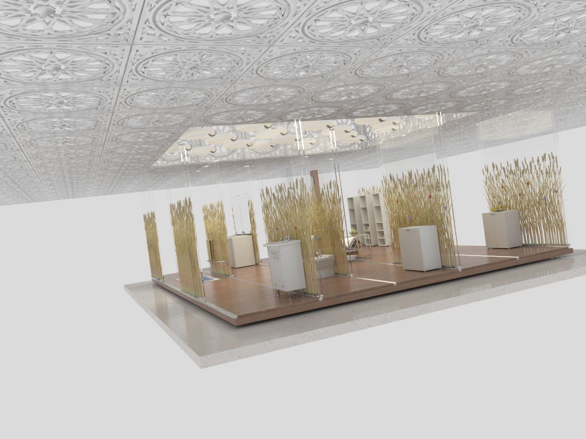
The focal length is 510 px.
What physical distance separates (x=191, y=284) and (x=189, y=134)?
2.97 metres

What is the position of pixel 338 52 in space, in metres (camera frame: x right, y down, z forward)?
(0.46, -1.69, 5.15)

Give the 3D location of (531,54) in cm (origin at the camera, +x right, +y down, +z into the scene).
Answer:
(292, -203, 622)

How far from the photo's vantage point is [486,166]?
34.7 feet

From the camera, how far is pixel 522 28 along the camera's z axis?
5.14m

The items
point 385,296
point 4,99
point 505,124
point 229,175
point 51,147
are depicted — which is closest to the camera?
point 4,99

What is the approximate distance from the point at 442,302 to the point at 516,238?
404 centimetres

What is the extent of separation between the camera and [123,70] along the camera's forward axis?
15.8 ft

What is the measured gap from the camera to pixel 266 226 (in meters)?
8.64

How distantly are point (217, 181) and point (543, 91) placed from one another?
662 centimetres

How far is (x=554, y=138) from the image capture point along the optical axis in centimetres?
904

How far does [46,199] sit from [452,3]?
16354 millimetres

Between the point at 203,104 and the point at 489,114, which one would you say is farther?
the point at 489,114

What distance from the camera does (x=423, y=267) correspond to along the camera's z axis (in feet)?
27.2

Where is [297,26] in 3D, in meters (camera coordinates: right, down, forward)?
(0.04, -1.63, 4.27)

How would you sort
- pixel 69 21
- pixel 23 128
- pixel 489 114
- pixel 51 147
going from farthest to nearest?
pixel 489 114, pixel 51 147, pixel 23 128, pixel 69 21

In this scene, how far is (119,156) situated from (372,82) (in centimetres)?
563

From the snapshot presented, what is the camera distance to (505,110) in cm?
1067

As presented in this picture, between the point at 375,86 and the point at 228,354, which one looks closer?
the point at 228,354

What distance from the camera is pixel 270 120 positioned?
832 cm

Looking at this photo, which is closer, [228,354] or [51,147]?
[228,354]

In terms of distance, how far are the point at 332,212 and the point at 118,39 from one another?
559 centimetres

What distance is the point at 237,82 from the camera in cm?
577
